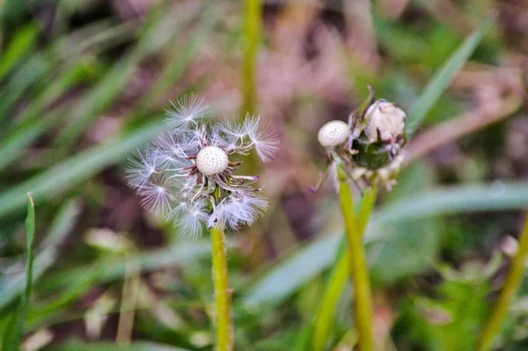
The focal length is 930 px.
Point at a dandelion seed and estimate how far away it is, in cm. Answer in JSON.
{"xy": [261, 138], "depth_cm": 23.1}
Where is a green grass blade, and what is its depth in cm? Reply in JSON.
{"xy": [444, 77], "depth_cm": 25.6}
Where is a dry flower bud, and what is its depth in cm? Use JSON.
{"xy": [385, 121], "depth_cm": 20.7}
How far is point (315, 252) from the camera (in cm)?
32.0
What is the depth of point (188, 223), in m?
0.21
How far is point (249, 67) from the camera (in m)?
0.34
